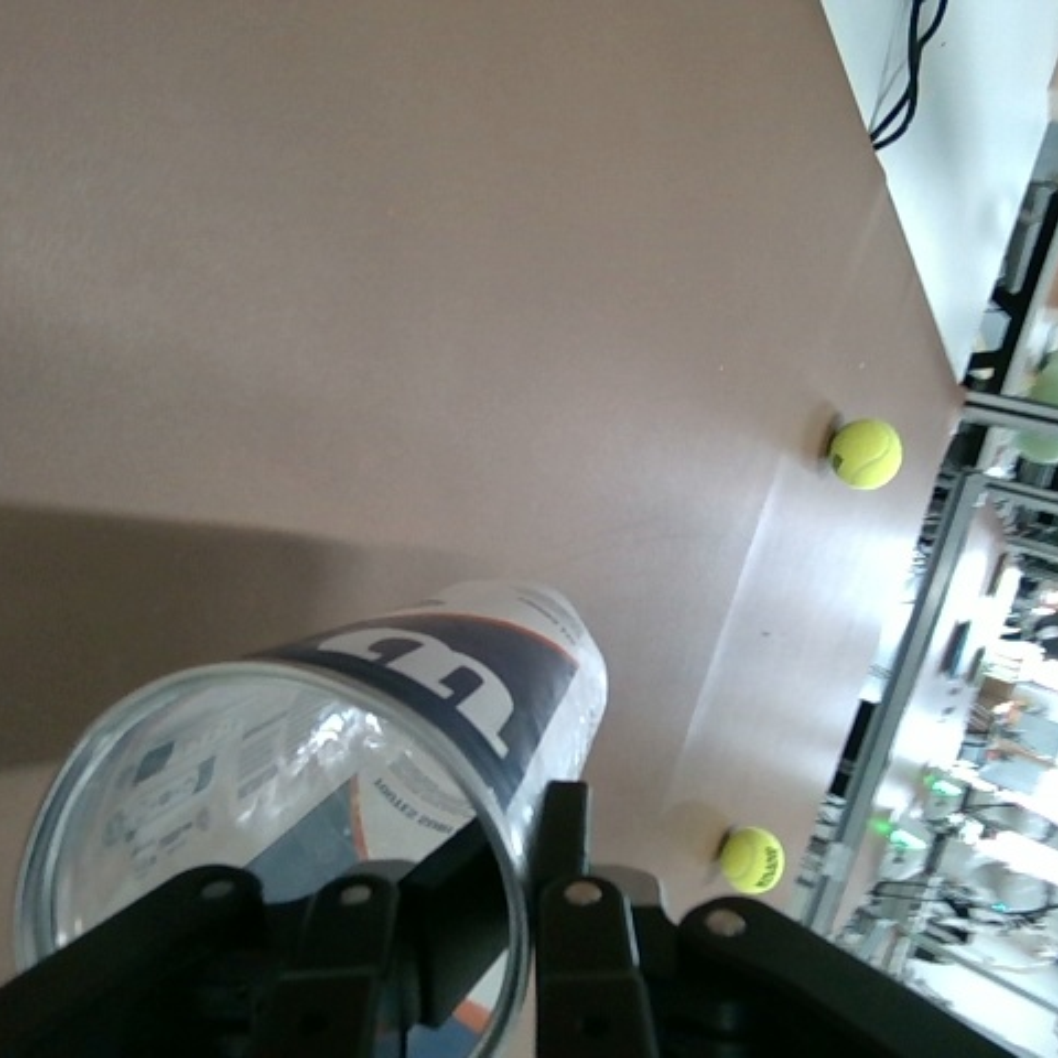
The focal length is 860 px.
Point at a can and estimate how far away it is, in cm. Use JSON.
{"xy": [322, 754], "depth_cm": 20.5}
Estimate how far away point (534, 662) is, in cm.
18.2
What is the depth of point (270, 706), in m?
0.187
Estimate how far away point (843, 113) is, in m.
0.618
